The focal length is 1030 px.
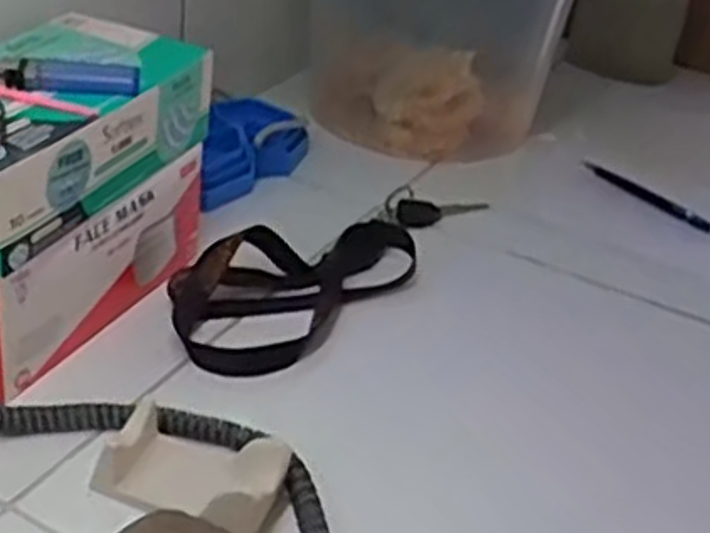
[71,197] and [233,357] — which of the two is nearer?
[71,197]

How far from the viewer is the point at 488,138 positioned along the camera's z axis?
3.162 ft

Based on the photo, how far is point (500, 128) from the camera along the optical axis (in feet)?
3.19

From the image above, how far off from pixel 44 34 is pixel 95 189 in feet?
0.49

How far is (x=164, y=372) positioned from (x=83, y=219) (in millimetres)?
115

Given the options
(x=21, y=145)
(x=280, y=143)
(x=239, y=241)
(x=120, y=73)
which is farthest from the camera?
(x=280, y=143)

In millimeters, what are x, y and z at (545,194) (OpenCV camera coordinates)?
(154, -59, 864)

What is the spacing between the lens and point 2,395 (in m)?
0.55

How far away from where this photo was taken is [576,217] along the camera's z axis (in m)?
0.83

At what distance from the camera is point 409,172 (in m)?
0.91

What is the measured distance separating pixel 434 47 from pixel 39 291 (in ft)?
1.54

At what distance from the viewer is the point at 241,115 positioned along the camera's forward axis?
2.708 ft

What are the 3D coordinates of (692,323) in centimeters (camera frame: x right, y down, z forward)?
(22.7, 3.9, 73.0)

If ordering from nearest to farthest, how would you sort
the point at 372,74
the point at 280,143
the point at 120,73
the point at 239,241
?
the point at 120,73 < the point at 239,241 < the point at 280,143 < the point at 372,74

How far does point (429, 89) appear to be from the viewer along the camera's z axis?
870mm

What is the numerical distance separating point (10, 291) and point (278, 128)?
332 millimetres

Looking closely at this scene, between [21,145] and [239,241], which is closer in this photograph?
[21,145]

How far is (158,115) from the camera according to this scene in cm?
61.1

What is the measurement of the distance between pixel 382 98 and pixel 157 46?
313 millimetres

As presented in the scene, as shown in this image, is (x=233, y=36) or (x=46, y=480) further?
(x=233, y=36)

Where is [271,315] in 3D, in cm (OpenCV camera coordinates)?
(-5.4, 3.2, 66.3)

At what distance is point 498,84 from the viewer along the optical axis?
949 mm

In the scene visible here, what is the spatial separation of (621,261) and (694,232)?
12.6 centimetres
